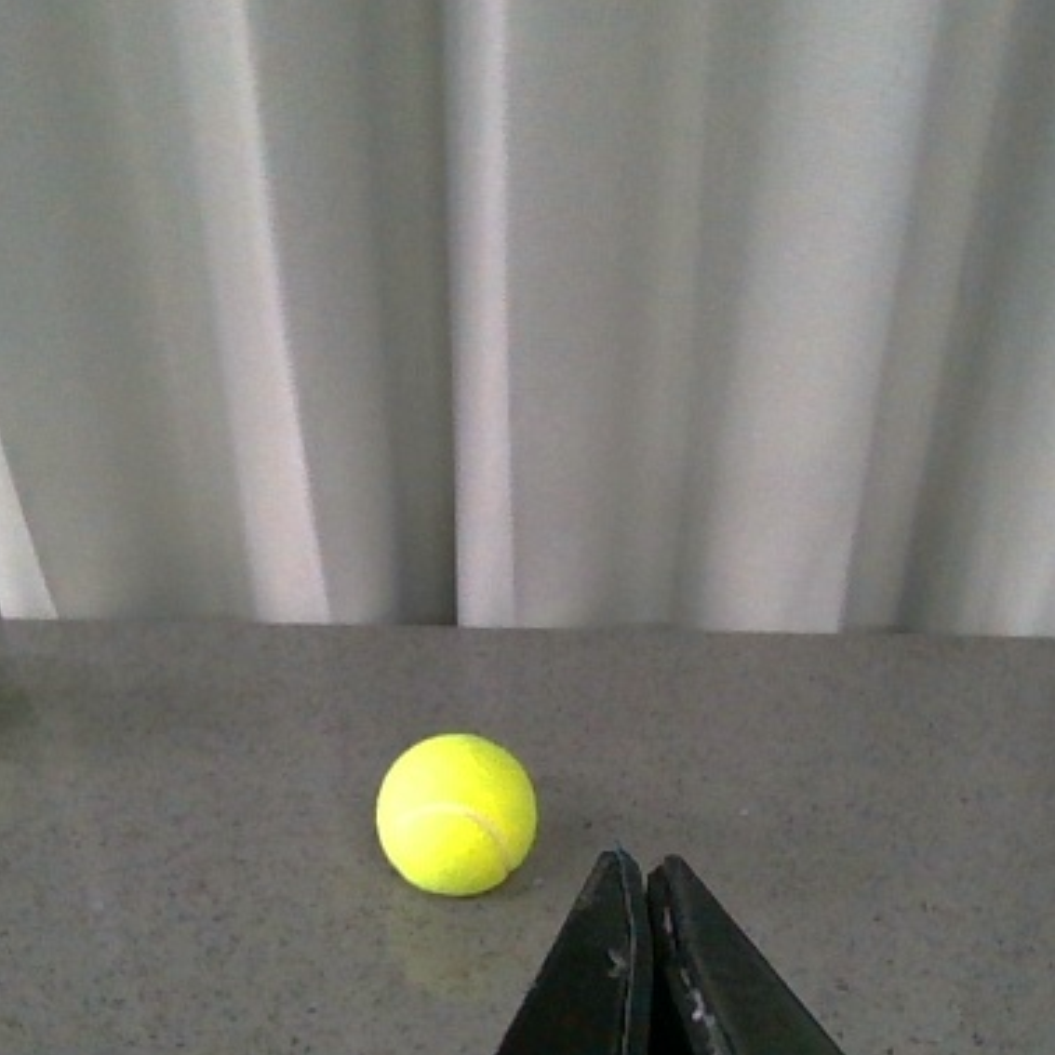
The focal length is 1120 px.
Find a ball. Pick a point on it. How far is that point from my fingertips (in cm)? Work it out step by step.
Where the fingertips would meet: pixel (613, 885), depth ~ 10.0 cm
Ball: pixel (459, 802), depth ~ 44.8 cm
Forward = object depth - fingertip depth = 44.8 - 10.0 = 34.8 cm
Right of the fingertips ~ -3.5 cm
Down from the fingertips ~ 4.4 cm
Straight-line distance = sqrt(forward**2 + right**2 + down**2) = sqrt(34.8**2 + (-3.5)**2 + 4.4**2) = 35.3 cm
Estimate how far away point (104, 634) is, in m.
0.67
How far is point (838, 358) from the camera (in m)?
0.58
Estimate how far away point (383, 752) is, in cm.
56.9
